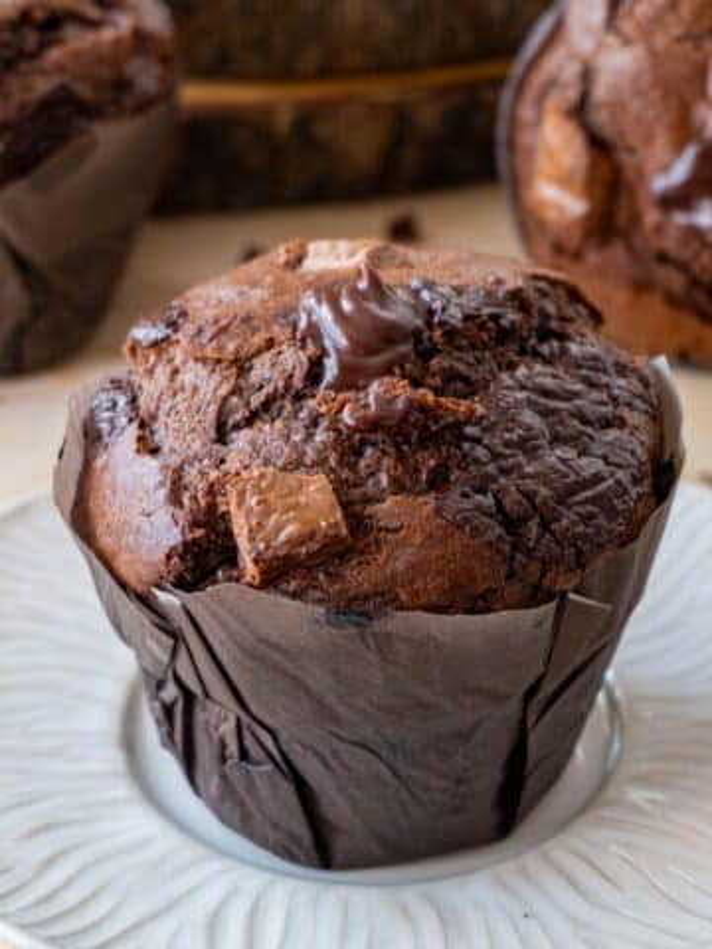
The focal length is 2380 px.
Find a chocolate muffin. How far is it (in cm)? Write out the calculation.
Pixel: (370, 538)
Edges: (329, 864), (406, 248)
Apparent span = √((406 − 329)² + (864 − 248)²) = 621 px
Actual span ≈ 8.4 cm
Distance = focal length × actual span / apparent span = 2380 × 8.4 / 621 = 32.2 cm
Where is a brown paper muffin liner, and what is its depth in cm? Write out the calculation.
Pixel: (370, 700)
Edges: (151, 706), (596, 694)
Apparent span = √((596 − 151)² + (706 − 694)²) = 445 px
Actual span ≈ 6.1 cm
Distance = focal length × actual span / apparent span = 2380 × 6.1 / 445 = 32.6 cm
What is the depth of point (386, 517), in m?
0.309
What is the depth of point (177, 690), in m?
0.334
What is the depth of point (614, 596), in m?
0.323
